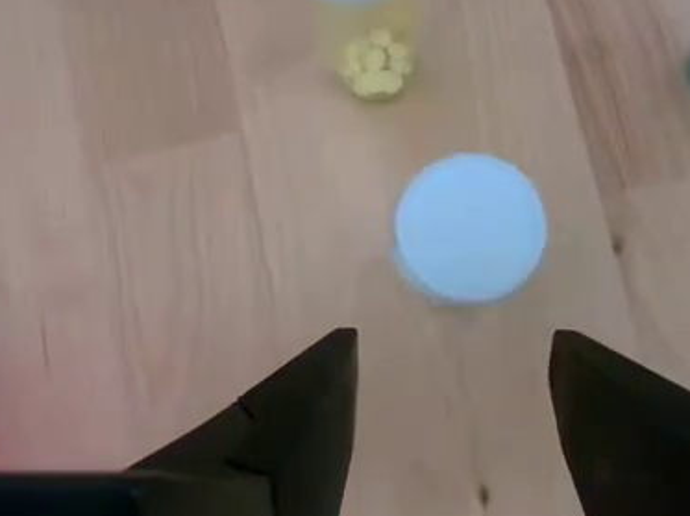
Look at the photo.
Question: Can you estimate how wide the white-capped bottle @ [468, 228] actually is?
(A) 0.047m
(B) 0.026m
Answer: B

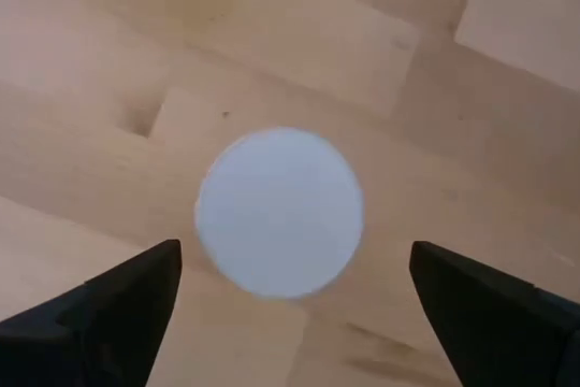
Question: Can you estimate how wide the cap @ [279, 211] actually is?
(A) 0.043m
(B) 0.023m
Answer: A

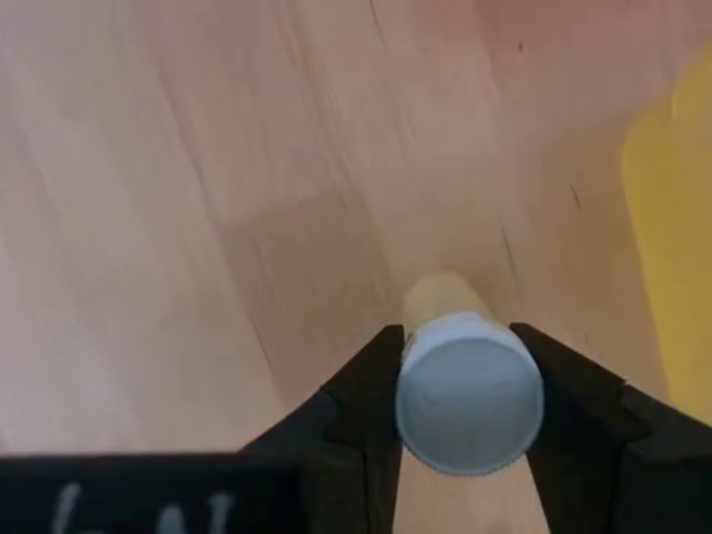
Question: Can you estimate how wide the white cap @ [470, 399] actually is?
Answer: 0.025m

